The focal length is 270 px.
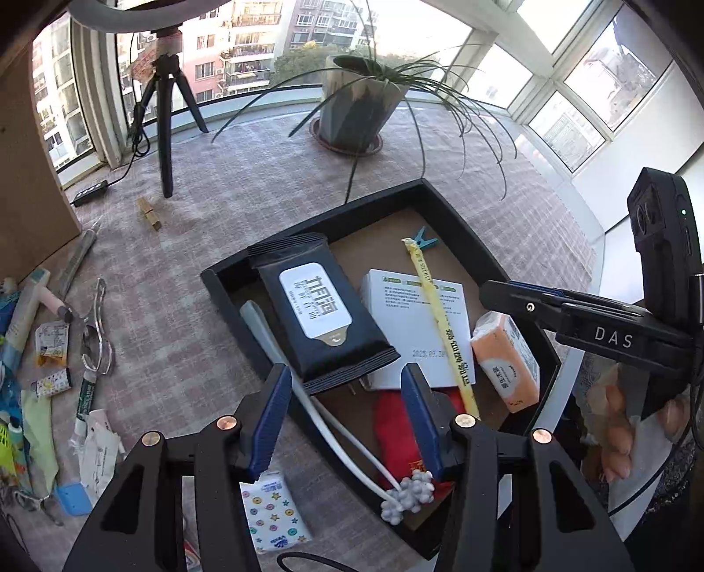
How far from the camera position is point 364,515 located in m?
0.208

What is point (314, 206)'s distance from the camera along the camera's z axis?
33.8 cm

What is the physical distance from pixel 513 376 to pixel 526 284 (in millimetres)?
141

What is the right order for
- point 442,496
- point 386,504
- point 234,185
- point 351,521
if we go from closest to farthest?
point 386,504 → point 351,521 → point 442,496 → point 234,185

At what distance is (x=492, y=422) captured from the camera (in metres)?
0.287

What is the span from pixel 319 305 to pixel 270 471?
0.526 feet

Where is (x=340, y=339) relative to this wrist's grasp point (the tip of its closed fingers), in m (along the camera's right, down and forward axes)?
(-0.005, -0.003, 0.075)

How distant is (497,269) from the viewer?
1.074ft

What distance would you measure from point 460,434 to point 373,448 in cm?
20.0

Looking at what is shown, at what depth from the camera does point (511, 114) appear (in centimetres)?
95.3

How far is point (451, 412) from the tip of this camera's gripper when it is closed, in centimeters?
6.0

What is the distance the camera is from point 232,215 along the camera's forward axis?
0.976ft

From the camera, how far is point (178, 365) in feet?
0.715

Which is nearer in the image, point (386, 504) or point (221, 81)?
point (386, 504)

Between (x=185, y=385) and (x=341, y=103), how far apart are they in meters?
0.399

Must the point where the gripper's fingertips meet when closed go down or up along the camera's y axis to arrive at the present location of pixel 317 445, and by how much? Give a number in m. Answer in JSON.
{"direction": "down", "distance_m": 0.079}

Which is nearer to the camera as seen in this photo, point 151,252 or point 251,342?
point 251,342

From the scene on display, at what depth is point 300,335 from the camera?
202 mm

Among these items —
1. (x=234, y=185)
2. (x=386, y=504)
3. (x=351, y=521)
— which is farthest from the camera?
(x=234, y=185)

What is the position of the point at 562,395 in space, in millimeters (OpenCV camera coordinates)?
(386, 175, 349)

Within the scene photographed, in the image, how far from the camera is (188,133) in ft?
1.095

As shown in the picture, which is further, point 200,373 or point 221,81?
point 221,81

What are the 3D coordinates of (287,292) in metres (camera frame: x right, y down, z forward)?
(-0.050, -0.005, 0.220)

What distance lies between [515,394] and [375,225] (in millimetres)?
274

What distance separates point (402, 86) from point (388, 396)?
0.397 m

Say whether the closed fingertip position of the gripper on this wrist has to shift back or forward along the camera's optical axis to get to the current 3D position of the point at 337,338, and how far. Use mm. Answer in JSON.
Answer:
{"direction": "forward", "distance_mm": 75}

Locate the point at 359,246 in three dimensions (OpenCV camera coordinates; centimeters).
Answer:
(1.4, -6.4, 32.9)
